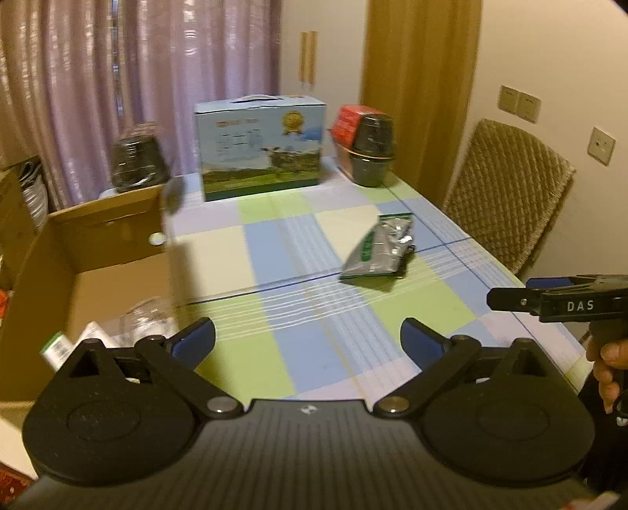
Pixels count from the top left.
> What's the camera's distance to the spot at pixel column 152, row 265 in m? Tell me briefly.
The distance between the lens and the spot at pixel column 152, row 265 is 0.446 metres.
> Can you tell if the spot at pixel column 165, row 465 is more than 0.07 metres away from the camera?
No.
> What's the depth to the spot at pixel column 514, row 55 in m? Tell me briefly.
The spot at pixel column 514, row 55 sits 0.647 metres from the camera.
